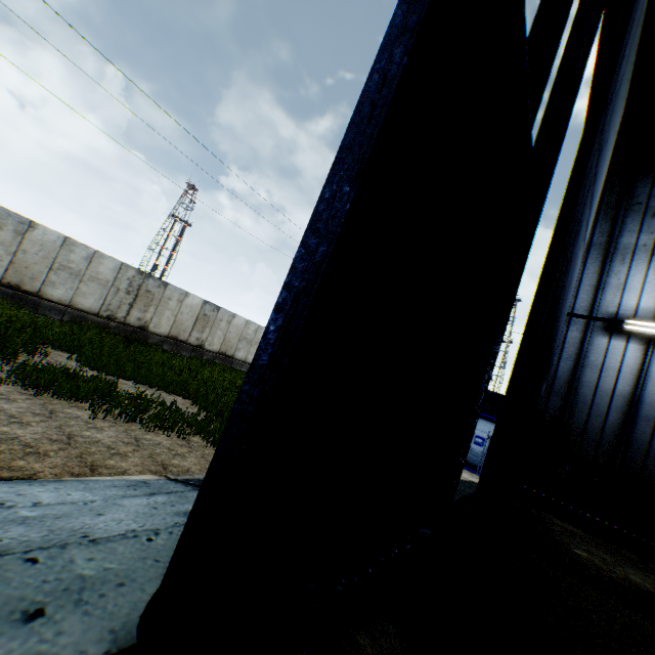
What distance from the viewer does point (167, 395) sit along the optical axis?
9469 mm

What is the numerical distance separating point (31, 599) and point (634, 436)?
42.8 feet

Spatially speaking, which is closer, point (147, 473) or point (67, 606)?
point (67, 606)

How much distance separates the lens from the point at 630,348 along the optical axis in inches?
380

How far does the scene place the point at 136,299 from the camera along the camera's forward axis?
17203mm

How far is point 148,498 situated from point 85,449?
2.13 m

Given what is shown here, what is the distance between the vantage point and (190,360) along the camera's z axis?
55.0ft

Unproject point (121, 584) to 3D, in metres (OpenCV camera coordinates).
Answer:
(-1.18, 1.47, 1.88)

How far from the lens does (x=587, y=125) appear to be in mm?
8750

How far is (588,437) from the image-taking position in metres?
10.0

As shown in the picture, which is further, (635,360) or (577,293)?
(577,293)

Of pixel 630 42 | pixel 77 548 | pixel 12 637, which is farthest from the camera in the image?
pixel 630 42

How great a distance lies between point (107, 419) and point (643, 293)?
14061mm

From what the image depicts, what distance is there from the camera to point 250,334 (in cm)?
2358

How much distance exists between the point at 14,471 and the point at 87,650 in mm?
3200

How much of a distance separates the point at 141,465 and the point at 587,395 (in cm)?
1203

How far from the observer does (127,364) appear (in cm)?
1016

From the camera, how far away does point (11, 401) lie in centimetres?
529

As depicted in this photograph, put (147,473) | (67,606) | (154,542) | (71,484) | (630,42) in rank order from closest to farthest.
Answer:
1. (67,606)
2. (154,542)
3. (71,484)
4. (147,473)
5. (630,42)

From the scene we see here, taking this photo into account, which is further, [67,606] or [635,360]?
[635,360]

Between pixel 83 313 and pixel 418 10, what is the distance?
1832cm

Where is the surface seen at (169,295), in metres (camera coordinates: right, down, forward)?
(-8.93, -1.82, 18.50)

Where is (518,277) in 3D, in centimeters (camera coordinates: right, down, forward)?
(315, -82, 541)
